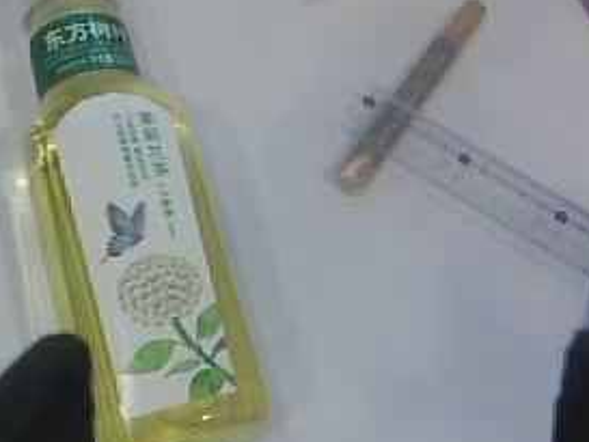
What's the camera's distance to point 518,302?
In camera coordinates, point 518,302 has a depth of 46.2 centimetres.
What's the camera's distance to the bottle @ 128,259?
In camera coordinates, the bottle @ 128,259 has a depth of 36.4 centimetres.
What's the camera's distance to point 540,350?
In camera coordinates, point 540,350 has a depth of 45.5 centimetres.
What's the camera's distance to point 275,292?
In camera coordinates, point 275,292 has a depth of 43.7 centimetres.
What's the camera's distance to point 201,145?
In camera coordinates, point 201,145 has a depth of 45.9 centimetres.
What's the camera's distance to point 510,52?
In camera coordinates, point 510,52 has a depth of 52.1 centimetres.
